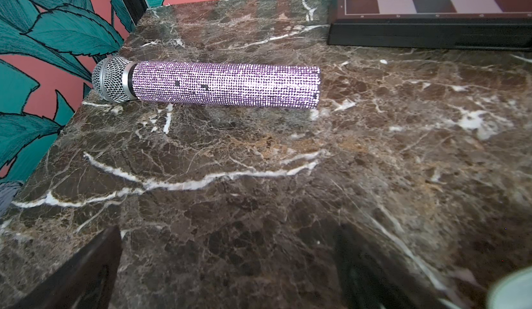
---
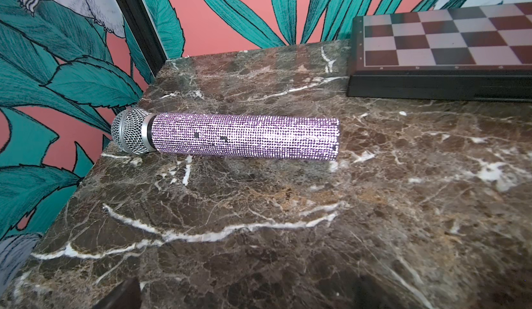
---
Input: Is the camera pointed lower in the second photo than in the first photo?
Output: No.
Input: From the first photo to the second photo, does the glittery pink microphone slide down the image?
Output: Yes.
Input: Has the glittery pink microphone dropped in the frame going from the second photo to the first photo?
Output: No.
